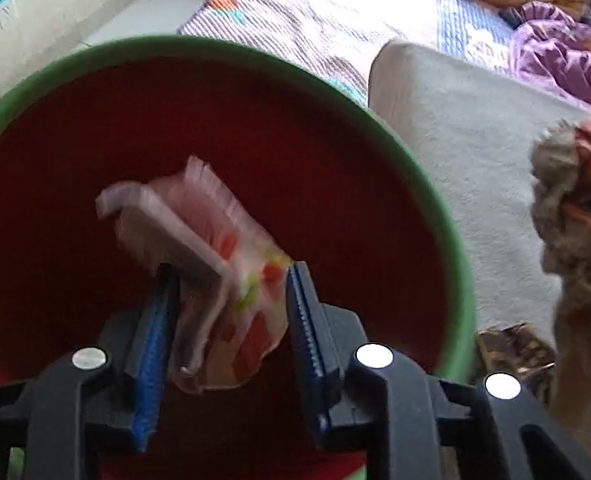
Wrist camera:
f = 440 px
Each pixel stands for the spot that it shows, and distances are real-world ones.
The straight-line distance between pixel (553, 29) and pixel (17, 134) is 1447 millimetres.
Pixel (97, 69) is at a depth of 188 millimetres.
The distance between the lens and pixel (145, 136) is 209 millimetres.
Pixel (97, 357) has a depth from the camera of 74 millimetres.
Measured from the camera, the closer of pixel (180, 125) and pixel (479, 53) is pixel (180, 125).
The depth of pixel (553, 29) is 1075 millimetres.
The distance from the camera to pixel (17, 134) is 167 millimetres.
